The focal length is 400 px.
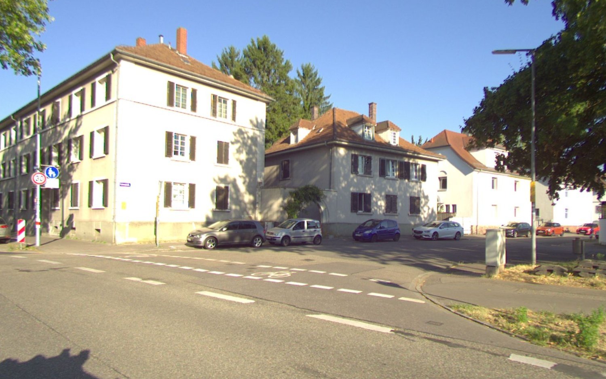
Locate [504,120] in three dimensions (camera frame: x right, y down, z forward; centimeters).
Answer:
(669, -221, 1343)

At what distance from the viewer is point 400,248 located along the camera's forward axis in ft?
64.0

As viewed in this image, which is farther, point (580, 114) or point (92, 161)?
point (92, 161)

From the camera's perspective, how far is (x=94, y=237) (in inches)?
890

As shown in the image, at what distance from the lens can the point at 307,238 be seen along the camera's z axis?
23.6 meters

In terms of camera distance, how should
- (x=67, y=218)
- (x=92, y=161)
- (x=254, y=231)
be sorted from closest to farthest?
(x=254, y=231), (x=92, y=161), (x=67, y=218)

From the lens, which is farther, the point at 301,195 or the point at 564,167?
the point at 301,195

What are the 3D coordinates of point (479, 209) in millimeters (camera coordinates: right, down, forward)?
(18227, 2023, 41444)

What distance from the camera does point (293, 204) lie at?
1067 inches

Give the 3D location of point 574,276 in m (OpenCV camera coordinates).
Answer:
(6.71, 2.08, 9.86)

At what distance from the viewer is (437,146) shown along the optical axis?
44.1m

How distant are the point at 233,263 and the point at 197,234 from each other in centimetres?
798

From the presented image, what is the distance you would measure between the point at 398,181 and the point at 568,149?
56.2 ft

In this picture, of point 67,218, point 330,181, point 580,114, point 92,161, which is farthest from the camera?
point 330,181

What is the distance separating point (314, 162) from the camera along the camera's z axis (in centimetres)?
3192

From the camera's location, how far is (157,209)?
22.6 meters

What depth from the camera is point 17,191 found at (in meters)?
34.0

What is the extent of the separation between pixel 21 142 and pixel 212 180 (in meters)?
19.8

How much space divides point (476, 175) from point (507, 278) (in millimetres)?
33387

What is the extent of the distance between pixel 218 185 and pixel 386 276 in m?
16.9

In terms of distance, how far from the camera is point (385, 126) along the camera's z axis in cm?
3550

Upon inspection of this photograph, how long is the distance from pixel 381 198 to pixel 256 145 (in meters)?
11.4

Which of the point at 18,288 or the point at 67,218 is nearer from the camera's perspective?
the point at 18,288
